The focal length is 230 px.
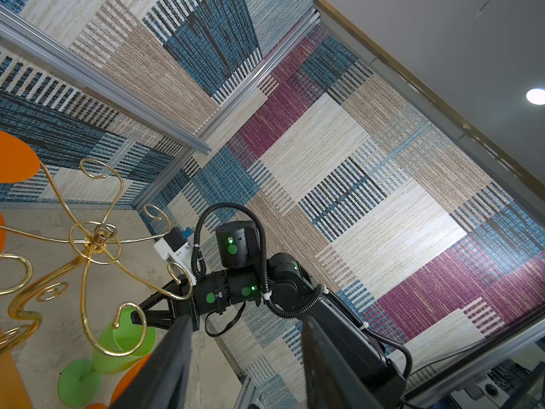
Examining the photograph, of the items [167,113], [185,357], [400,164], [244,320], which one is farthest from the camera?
[244,320]

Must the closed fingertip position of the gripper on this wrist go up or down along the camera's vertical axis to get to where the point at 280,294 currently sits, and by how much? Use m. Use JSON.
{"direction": "down", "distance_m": 0.083}

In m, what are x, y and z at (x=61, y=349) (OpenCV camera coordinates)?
(-0.408, 0.264, 0.403)

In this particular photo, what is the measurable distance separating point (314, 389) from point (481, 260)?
2.721ft

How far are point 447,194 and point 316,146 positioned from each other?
387mm

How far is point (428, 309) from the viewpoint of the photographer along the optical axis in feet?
2.38

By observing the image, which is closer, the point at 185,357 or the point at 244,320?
the point at 185,357

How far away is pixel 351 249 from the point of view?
75.8 centimetres

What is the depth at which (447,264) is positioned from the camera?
2.355ft

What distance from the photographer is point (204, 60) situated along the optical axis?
0.60 metres

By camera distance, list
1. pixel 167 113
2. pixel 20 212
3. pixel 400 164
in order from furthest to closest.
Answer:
1. pixel 400 164
2. pixel 167 113
3. pixel 20 212

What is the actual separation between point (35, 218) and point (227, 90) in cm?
65.2

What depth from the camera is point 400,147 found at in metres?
0.73

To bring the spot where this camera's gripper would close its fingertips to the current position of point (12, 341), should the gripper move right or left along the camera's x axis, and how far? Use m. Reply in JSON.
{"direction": "left", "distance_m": 0.334}

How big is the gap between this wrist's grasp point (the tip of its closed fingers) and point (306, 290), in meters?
0.30

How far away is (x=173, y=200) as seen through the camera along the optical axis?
0.88 metres

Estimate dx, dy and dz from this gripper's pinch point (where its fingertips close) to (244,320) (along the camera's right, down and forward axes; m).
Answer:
(-0.094, 0.337, 0.721)

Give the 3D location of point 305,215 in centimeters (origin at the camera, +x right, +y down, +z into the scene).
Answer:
(10.3, 3.2, 78.4)

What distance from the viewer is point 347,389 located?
67 millimetres

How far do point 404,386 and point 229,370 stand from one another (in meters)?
0.55

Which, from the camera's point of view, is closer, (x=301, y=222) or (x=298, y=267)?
(x=298, y=267)

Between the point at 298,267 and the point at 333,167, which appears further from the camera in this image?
the point at 333,167

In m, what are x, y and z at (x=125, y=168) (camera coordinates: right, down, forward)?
(-0.494, -0.114, 0.709)

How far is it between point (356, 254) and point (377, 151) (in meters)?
0.31

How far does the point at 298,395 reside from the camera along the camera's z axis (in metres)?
0.78

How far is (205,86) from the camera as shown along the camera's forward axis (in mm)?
683

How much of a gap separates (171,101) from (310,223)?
1.831ft
